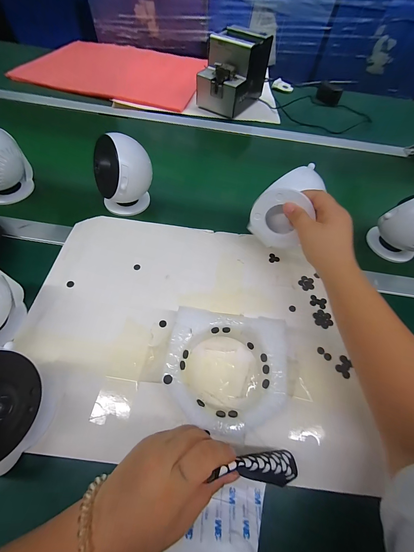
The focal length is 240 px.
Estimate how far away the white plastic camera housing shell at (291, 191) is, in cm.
35.0
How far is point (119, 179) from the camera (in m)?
0.371
